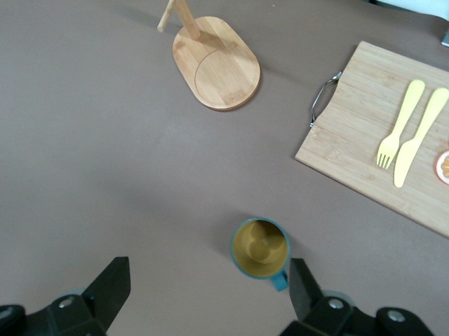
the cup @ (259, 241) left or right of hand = right
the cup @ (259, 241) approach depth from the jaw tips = 0.28 m
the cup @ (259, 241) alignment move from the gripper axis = right 0.06 m, down 0.08 m
